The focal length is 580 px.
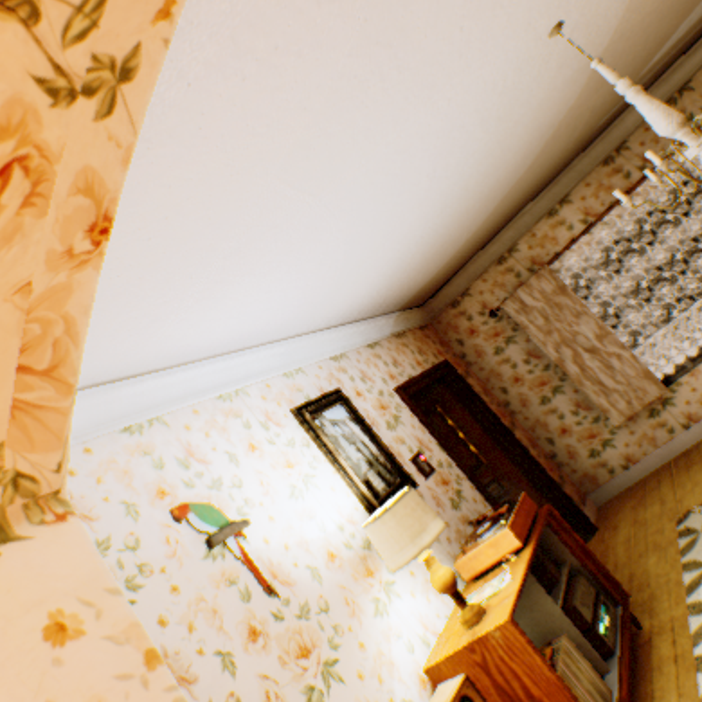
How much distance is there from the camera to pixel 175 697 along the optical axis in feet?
3.47

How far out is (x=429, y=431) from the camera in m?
5.57

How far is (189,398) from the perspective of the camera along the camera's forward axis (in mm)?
3533

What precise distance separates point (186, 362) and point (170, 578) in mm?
1341

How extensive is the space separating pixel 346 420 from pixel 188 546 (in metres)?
1.97

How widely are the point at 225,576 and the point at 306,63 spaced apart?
94.4 inches

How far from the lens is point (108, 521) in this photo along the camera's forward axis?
8.80 feet

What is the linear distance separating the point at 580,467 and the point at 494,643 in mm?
4576

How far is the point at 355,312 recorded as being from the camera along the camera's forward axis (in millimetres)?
5554

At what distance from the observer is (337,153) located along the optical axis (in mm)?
2720

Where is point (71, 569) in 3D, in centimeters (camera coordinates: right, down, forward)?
(-52, 40, 106)

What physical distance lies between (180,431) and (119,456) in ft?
1.51

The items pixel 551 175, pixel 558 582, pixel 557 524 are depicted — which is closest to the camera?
pixel 558 582

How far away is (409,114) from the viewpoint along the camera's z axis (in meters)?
2.90

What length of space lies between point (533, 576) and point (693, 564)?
153cm

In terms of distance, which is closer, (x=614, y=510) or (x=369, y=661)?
(x=369, y=661)

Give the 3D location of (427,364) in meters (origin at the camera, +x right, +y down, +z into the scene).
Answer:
(0.86, 0.13, 6.73)

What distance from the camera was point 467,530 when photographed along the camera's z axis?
4.86m

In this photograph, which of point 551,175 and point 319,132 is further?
point 551,175

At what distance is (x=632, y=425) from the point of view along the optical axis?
6.98m

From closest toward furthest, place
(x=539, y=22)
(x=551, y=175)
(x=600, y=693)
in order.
(x=539, y=22)
(x=600, y=693)
(x=551, y=175)

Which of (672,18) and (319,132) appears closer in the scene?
(319,132)

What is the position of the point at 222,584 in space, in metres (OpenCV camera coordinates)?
(-0.64, 1.13, 2.90)
